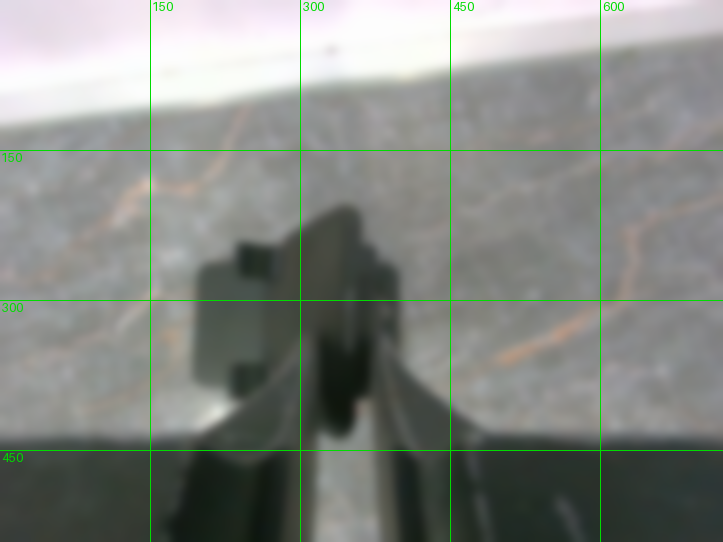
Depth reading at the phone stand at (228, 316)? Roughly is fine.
I'd estimate 27 cm.
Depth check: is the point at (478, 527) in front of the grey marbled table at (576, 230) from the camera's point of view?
Yes
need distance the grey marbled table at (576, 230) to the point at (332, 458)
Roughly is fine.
I'd say 19 cm.
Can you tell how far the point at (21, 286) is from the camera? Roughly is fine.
Around 28 cm.
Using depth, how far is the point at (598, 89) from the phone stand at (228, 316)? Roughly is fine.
About 25 cm, straight-line.
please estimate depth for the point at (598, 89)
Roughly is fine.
28 cm or so.
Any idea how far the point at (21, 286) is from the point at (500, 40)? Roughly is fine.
I get 32 cm.
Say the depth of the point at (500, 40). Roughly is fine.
Estimated at 29 cm.
